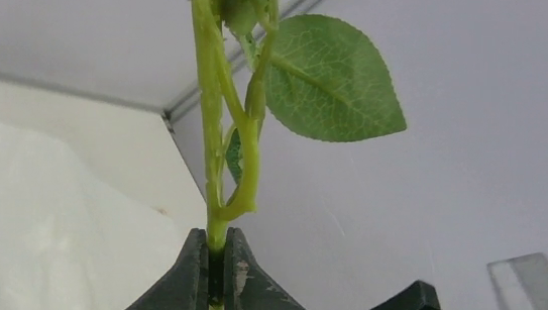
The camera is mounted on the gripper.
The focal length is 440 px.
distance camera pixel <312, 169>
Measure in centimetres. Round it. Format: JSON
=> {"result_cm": 77}
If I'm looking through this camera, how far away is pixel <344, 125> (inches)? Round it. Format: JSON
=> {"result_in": 5}
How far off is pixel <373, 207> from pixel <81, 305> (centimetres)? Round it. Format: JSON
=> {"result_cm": 48}
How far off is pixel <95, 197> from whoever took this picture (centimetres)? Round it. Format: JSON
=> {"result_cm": 51}
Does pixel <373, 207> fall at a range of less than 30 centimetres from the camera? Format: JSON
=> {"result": false}
